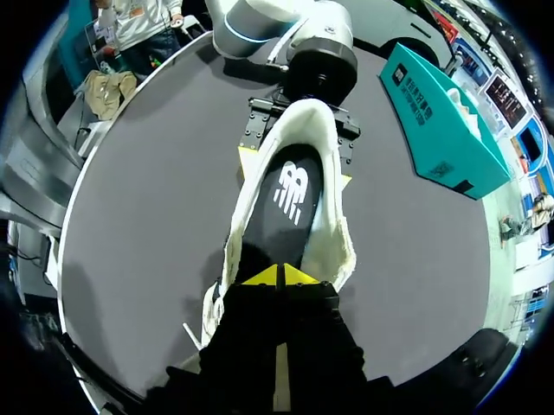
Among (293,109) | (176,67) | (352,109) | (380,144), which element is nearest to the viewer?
(293,109)

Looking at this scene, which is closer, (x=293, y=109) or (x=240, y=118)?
(x=293, y=109)

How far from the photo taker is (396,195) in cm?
24.0

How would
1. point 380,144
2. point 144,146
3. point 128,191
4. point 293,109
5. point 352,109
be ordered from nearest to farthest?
point 293,109 < point 128,191 < point 144,146 < point 380,144 < point 352,109

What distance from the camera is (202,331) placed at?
5.78 inches

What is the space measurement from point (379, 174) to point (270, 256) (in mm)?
204

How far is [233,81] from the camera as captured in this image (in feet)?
1.001

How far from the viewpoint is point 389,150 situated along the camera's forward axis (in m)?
0.276

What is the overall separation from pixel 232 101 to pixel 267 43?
338 mm

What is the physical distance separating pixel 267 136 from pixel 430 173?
300 millimetres

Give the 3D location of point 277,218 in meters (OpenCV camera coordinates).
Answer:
(-0.003, 0.018, 0.168)

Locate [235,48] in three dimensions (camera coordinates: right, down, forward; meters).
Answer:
(-0.081, -0.269, 0.240)

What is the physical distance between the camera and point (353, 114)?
0.982 feet

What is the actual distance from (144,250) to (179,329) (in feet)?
0.344

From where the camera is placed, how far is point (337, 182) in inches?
5.09

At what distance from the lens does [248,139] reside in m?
0.176

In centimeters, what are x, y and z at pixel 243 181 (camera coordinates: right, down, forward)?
(-4.6, -2.2, 22.1)

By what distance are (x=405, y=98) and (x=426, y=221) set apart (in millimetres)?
272

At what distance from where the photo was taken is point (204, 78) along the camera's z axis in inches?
12.13

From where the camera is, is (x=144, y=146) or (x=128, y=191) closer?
(x=128, y=191)

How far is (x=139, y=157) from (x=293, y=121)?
0.250 m

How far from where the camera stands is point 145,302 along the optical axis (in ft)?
0.490

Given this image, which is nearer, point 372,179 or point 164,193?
point 164,193
